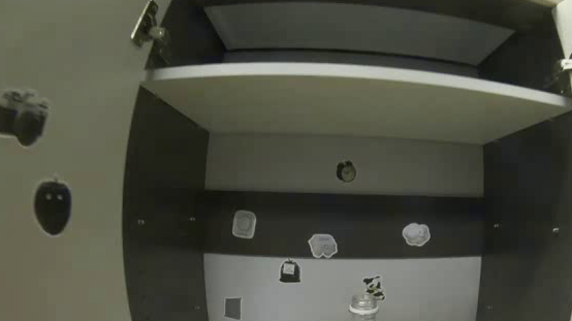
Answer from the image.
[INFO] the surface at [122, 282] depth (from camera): 261 millimeters.
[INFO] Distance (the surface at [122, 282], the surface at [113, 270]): 21 millimeters.
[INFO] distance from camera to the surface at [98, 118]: 242 millimeters.
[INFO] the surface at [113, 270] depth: 249 millimeters.
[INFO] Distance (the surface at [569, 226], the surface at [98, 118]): 479 millimeters.
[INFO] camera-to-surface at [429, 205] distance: 500 millimeters.
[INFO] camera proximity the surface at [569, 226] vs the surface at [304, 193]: The surface at [569, 226].
